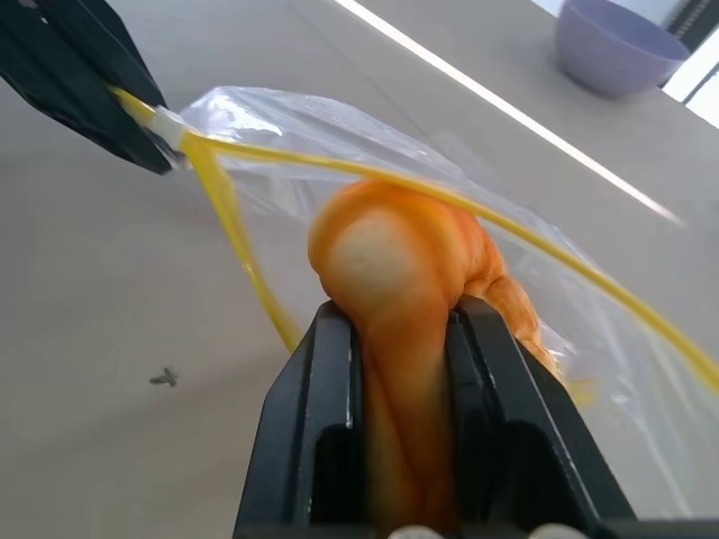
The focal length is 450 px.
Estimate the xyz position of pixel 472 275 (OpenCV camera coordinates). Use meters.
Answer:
(0.022, 0.001, 0.083)

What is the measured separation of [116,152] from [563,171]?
324mm

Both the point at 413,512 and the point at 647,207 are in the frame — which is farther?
the point at 647,207

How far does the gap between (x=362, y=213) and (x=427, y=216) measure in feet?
0.039

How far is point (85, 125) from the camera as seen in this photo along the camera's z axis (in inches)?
4.76

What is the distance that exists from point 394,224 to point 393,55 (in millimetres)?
365

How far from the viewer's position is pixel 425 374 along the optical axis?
0.217 feet

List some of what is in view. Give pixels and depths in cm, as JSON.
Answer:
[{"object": "orange snack", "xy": [387, 264], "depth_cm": 7.1}]

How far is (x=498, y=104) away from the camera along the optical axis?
15.38 inches

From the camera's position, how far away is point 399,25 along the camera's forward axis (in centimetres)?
44.0

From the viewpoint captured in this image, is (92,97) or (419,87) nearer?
(92,97)

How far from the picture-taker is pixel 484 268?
87mm

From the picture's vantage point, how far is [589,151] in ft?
1.263

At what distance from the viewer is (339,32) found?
390mm

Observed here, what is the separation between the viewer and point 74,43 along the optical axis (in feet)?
0.383

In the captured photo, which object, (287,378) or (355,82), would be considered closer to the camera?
(287,378)

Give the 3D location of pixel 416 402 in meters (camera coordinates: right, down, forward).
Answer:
(0.009, 0.020, 0.065)
